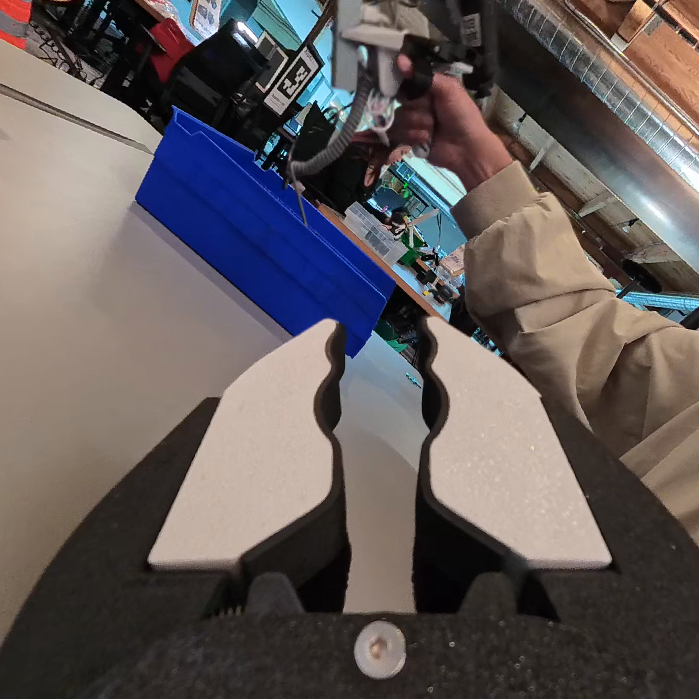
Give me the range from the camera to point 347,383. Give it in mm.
That's 477 mm.

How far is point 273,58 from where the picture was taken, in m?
Around 3.093 m.

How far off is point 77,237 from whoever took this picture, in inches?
I'd say 13.3 in.

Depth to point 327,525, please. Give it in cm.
Somewhere near 7.0 cm.

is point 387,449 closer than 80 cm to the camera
yes

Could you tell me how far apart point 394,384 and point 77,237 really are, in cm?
I get 39.7 cm.

